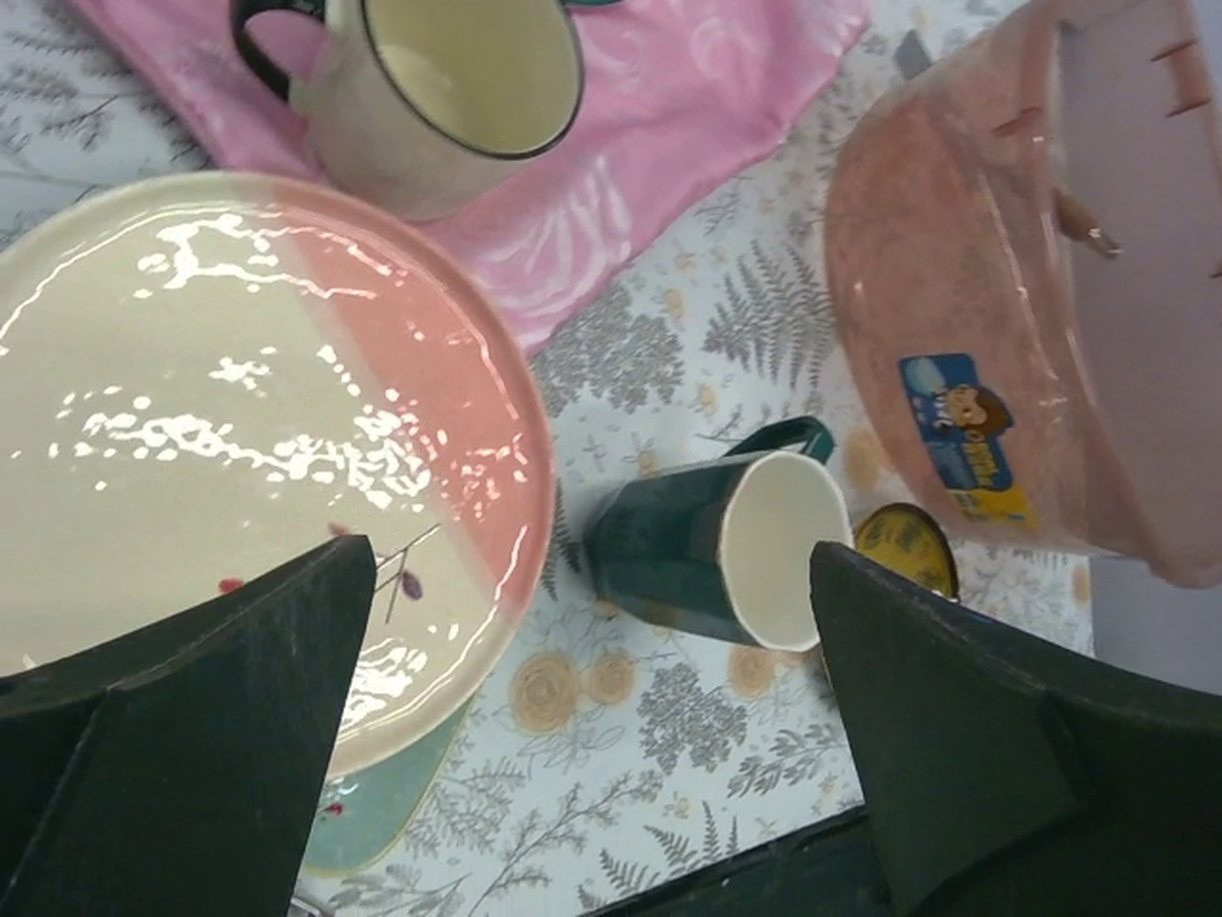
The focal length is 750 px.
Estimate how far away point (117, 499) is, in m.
0.23
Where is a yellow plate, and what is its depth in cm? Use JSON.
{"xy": [902, 535], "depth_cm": 52.6}
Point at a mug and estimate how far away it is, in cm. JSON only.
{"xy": [697, 549], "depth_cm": 29.8}
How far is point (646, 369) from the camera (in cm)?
41.7
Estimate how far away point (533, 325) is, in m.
0.36
